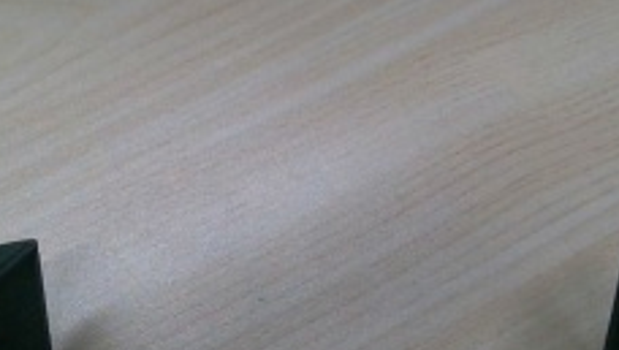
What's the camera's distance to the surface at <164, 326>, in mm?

132 mm

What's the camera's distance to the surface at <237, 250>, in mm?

144 mm

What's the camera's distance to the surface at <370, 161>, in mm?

160 mm

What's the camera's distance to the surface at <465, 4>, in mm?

189 mm

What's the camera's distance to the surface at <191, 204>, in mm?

150 mm

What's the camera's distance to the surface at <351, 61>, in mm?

176 mm

